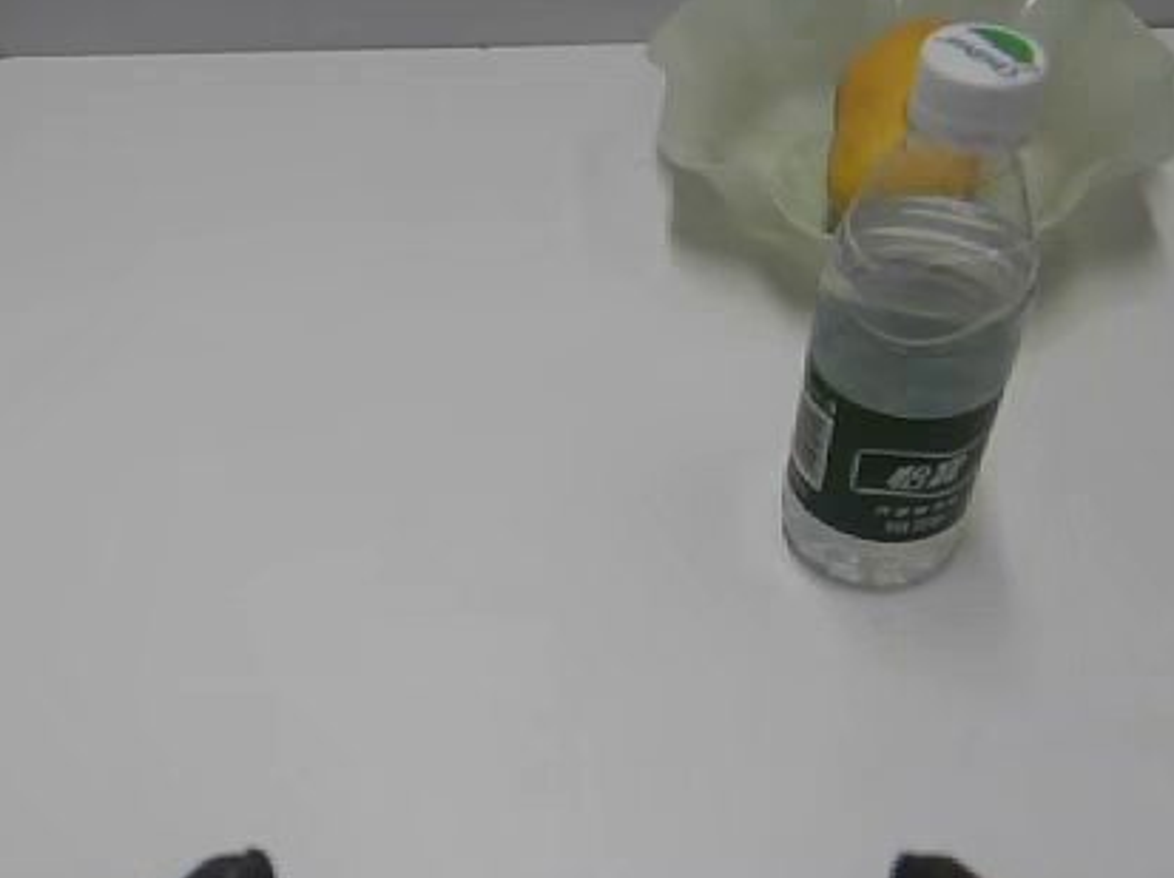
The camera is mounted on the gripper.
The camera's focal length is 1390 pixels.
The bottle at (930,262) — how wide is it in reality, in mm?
54
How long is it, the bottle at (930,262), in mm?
166
